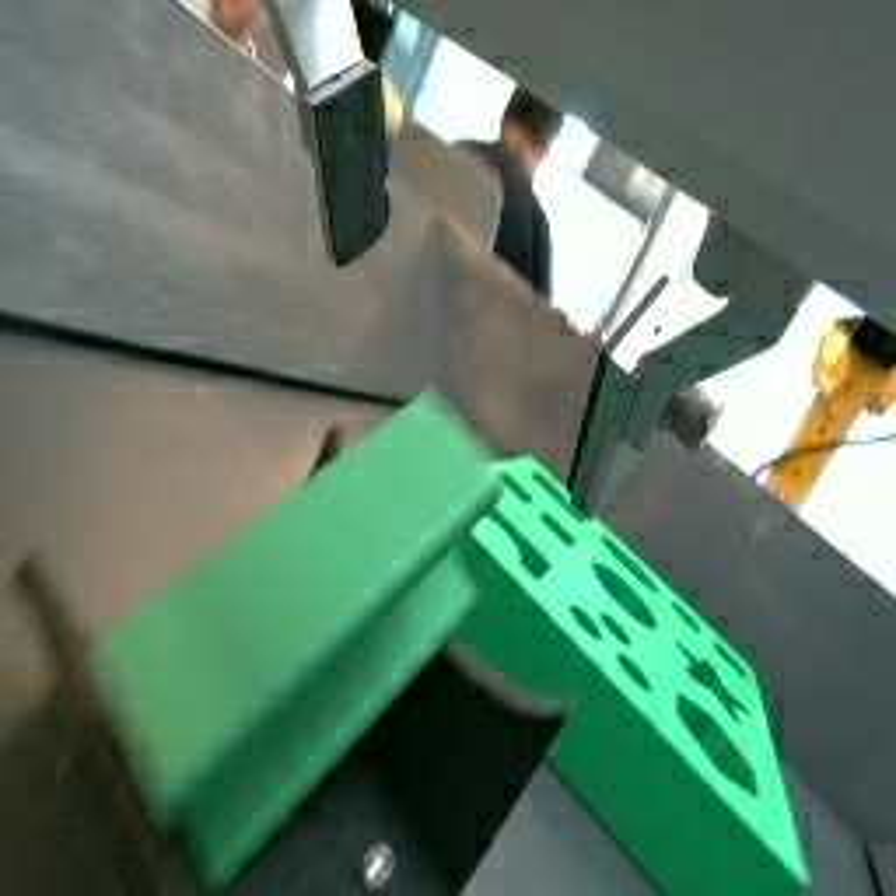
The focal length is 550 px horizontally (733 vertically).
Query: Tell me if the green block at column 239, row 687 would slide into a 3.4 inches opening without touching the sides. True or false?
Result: True
